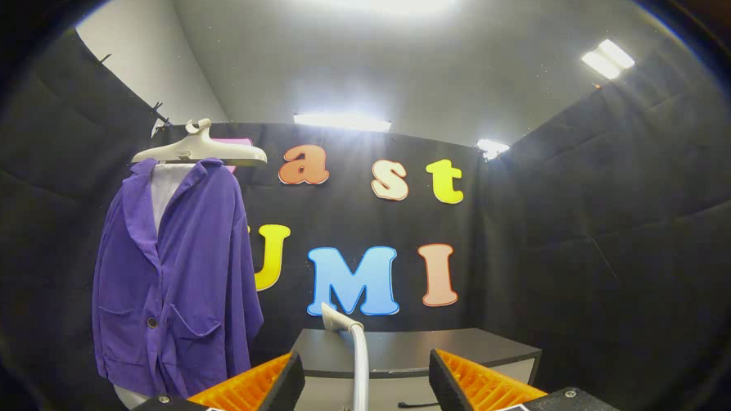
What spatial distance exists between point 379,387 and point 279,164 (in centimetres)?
109.3

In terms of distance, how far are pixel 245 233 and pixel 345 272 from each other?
0.568m

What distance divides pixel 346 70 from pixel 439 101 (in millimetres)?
1074

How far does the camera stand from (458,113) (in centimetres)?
284.9

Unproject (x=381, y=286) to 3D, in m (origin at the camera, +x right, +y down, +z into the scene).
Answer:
(0.060, 0.354, 0.977)

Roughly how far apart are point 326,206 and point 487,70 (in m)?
2.240

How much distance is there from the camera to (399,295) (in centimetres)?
96.7

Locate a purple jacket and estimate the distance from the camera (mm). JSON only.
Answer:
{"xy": [173, 295], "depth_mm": 358}

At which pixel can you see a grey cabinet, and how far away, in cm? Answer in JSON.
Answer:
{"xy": [398, 394], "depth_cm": 35.1}

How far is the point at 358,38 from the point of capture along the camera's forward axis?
6.276ft

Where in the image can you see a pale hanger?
[202,151]

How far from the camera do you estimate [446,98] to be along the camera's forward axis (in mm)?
2634

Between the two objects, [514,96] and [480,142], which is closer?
[514,96]

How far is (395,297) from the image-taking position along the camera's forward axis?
0.962 meters

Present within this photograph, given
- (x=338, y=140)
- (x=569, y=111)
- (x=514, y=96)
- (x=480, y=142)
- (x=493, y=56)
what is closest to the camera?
(x=569, y=111)

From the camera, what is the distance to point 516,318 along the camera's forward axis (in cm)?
80.8

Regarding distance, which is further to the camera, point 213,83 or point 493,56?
point 213,83

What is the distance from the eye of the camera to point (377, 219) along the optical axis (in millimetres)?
1110

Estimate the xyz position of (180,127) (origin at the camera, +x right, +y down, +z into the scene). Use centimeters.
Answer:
(-104.4, -55.8, 121.4)

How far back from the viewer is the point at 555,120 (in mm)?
840
